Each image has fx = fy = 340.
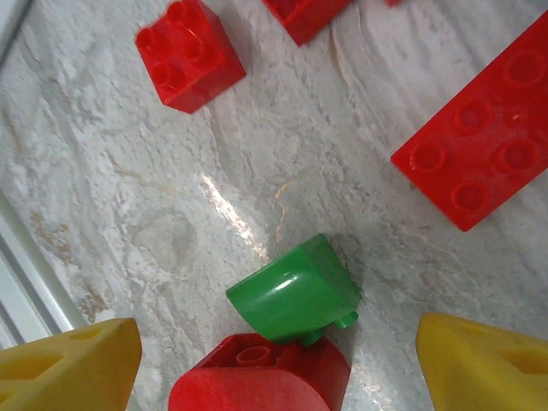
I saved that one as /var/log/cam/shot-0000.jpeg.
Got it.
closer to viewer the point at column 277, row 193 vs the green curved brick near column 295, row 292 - the green curved brick near column 295, row 292
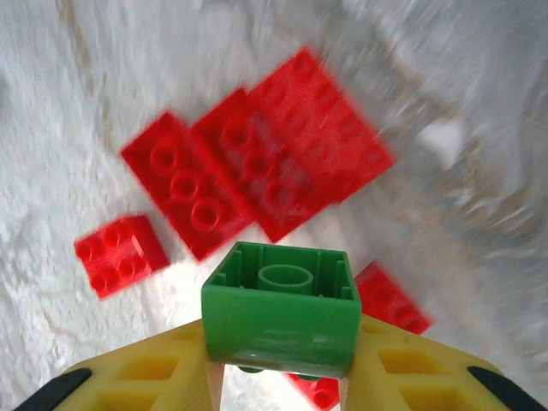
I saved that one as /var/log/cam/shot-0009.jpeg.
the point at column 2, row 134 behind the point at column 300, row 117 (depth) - 4.4cm
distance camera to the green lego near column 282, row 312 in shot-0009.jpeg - 6.9cm
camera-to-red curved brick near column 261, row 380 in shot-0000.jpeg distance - 10.6cm
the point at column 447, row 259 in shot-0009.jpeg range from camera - 15.4cm
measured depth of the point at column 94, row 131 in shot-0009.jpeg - 17.9cm
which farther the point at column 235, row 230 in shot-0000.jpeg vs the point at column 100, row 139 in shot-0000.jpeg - the point at column 100, row 139 in shot-0000.jpeg
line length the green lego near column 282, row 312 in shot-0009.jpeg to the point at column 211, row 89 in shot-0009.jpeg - 13.2cm
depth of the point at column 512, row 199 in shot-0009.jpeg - 14.9cm
